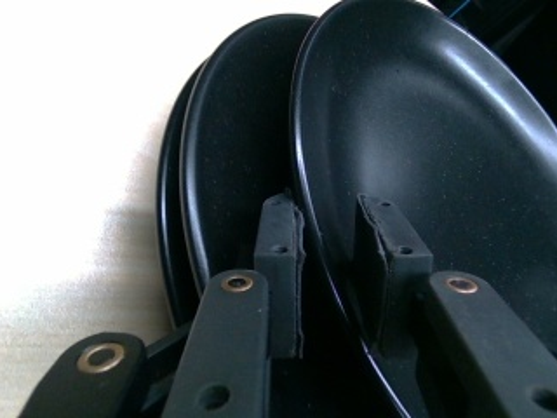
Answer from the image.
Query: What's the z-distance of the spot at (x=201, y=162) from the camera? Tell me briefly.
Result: The depth is 94 millimetres.
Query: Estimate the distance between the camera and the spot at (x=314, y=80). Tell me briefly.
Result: Close to 141 millimetres.
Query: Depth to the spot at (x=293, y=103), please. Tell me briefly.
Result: About 120 millimetres from the camera.
